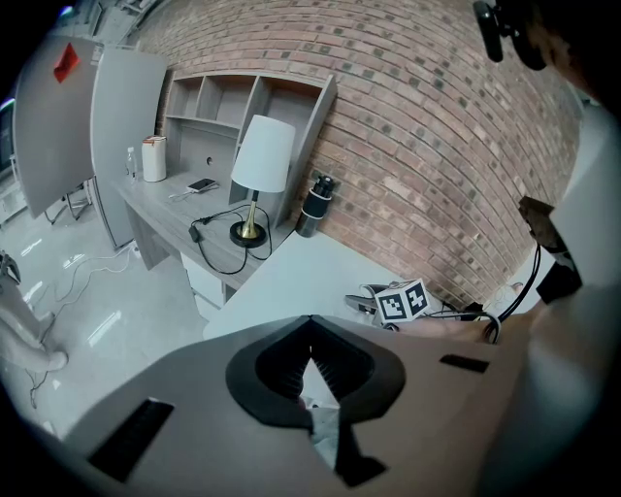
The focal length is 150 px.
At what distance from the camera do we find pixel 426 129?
1.218ft

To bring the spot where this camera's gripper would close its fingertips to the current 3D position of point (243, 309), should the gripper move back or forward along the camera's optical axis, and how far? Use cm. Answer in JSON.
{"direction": "forward", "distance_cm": 19.0}

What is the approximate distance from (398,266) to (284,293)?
1.958 feet

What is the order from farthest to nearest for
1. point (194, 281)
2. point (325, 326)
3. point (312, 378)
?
1. point (194, 281)
2. point (312, 378)
3. point (325, 326)

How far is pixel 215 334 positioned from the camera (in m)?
0.233

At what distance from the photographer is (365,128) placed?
0.447m

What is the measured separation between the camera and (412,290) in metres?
0.236

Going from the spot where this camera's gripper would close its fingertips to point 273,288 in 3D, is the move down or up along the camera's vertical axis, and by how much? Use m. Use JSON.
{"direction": "down", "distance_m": 0.061}

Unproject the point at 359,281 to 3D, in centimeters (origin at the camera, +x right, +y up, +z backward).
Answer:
(19.4, -14.0, -53.9)

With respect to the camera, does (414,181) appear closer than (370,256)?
Yes

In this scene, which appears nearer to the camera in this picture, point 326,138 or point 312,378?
point 312,378

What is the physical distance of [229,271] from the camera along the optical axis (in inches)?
14.92

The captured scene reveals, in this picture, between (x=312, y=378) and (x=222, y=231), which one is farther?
(x=222, y=231)

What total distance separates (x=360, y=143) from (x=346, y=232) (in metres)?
0.387

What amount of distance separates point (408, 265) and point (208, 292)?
3.061 feet

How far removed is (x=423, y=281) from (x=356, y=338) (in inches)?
33.48

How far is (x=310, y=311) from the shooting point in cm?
36.7

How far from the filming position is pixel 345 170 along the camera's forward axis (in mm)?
547

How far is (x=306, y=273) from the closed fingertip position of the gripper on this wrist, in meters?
0.360

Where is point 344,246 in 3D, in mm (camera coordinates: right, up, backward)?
(175, -1, -703)

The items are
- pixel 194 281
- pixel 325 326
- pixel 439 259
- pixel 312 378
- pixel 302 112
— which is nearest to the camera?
pixel 325 326

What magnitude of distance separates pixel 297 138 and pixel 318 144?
9.0 cm

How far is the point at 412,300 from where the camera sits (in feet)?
0.756

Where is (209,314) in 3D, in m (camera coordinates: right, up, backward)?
(-0.556, -0.386, -0.679)

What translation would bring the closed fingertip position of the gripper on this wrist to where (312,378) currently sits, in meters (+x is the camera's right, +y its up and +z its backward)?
(0.000, -0.215, -0.127)

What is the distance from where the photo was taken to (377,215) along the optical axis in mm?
593

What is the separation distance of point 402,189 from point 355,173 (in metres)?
0.201
